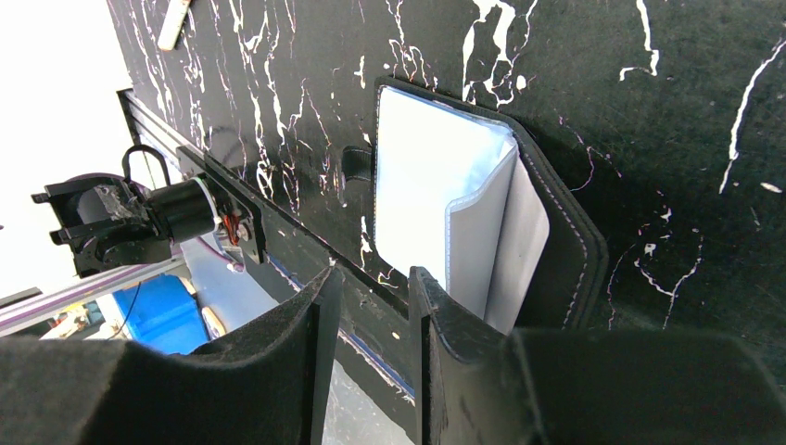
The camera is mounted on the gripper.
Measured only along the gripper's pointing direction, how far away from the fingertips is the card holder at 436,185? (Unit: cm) 4.8
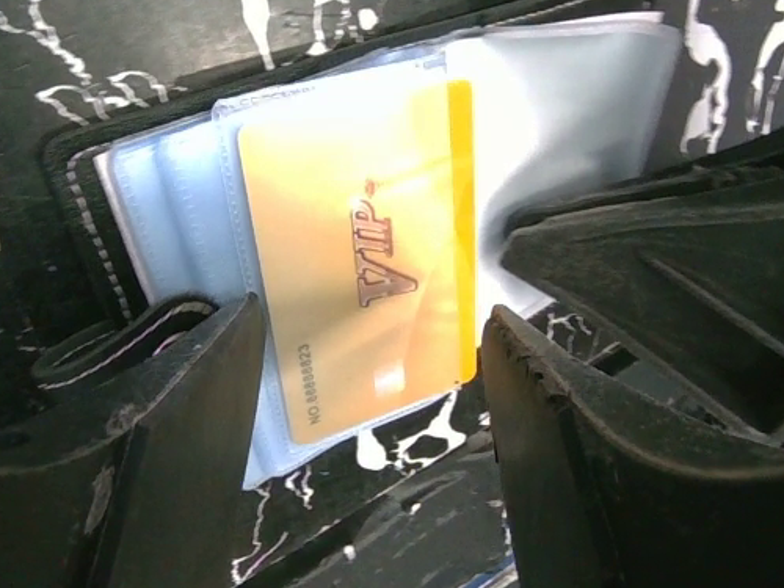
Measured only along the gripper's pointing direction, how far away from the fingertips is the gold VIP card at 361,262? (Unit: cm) 1.5
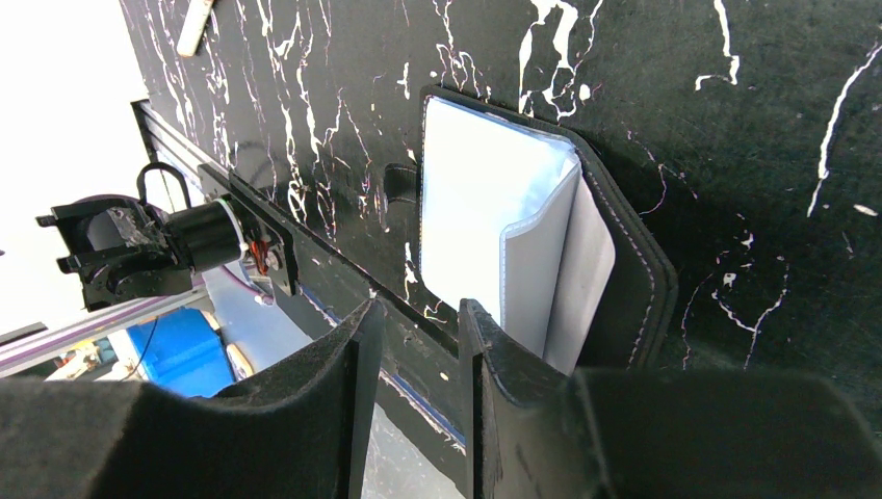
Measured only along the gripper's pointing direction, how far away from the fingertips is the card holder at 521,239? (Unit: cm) 2.3
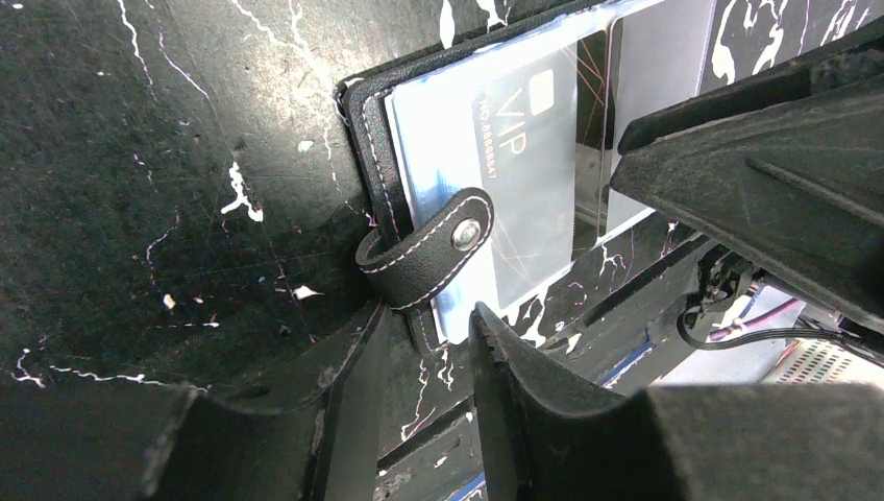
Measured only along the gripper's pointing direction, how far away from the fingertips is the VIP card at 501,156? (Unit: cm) 2.8
